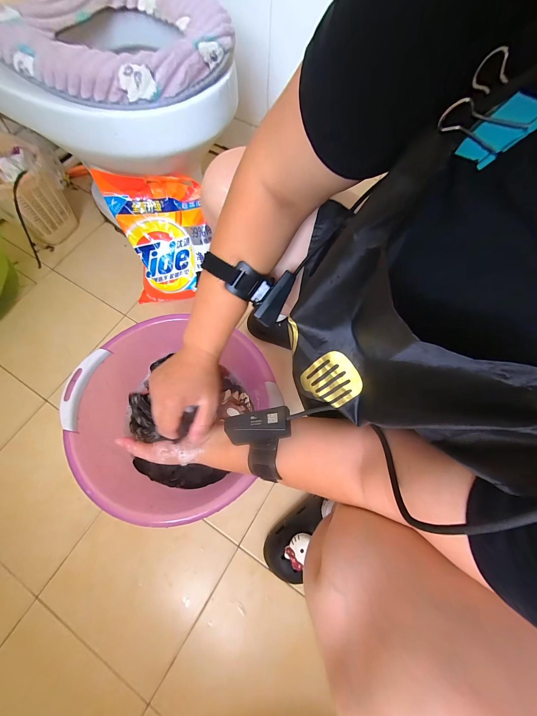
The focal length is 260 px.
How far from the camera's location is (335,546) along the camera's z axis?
226mm

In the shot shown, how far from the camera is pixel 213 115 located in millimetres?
493

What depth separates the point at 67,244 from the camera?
0.846 m

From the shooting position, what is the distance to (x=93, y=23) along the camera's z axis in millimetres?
569

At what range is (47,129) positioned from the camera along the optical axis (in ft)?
1.629

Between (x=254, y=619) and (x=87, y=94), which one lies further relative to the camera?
(x=254, y=619)

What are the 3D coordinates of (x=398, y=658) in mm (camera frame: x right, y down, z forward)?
(73, 173, 145)

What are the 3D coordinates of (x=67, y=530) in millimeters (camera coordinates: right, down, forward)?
(-454, 390, 547)

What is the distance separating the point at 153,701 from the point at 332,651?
54.9 cm

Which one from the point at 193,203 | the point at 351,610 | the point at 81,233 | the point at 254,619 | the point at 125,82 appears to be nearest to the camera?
the point at 351,610

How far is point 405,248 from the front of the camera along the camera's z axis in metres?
0.172

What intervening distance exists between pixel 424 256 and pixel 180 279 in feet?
2.128

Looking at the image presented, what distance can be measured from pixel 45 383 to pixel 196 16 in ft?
2.749

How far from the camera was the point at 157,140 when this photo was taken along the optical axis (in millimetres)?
484

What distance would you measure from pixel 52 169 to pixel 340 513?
1.069 m

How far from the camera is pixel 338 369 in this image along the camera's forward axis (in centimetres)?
25.8

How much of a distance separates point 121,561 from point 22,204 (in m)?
0.953

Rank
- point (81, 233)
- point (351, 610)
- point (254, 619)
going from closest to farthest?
point (351, 610) → point (254, 619) → point (81, 233)

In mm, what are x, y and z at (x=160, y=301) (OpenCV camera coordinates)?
(-321, -159, 765)

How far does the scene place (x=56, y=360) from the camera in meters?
0.703

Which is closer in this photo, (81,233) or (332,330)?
(332,330)

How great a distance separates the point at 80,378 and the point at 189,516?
333mm

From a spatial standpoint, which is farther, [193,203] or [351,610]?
[193,203]
